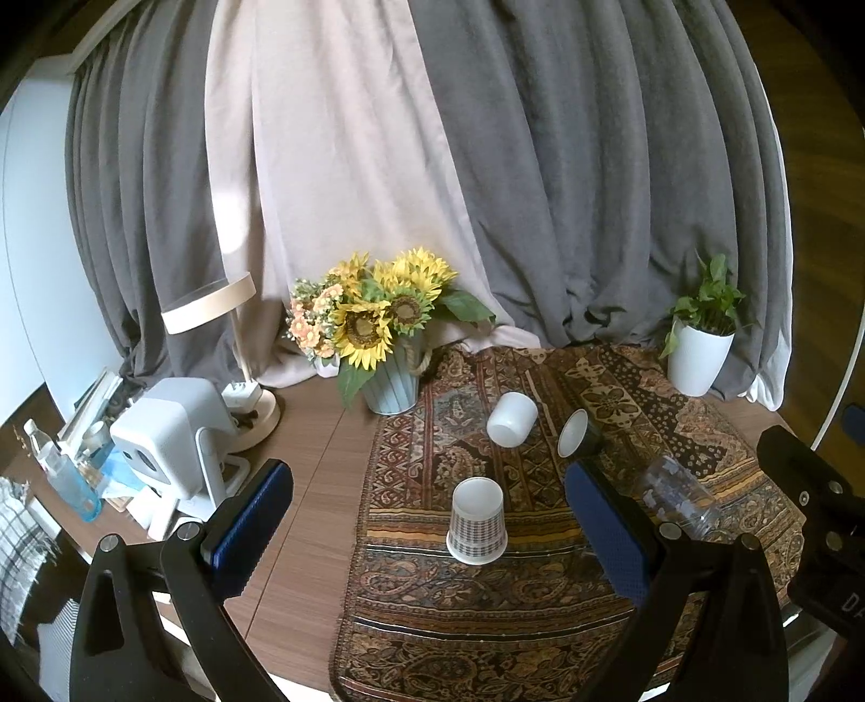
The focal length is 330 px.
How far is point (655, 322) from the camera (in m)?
0.608
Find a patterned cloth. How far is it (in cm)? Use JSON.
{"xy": [524, 625], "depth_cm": 25.4}
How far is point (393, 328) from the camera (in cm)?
42.7
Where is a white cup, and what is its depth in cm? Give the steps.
Pixel: (508, 425)
Edge pixels: (498, 444), (525, 395)
Apparent span = √((525 - 498)² + (444 - 395)²) = 56 px
Real span ≈ 8.4 cm
Distance from the camera = focal length × real span / apparent span = 330 × 8.4 / 56 = 49.5 cm
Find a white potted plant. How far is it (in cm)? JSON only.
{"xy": [698, 342], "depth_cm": 44.9}
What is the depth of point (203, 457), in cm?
36.0
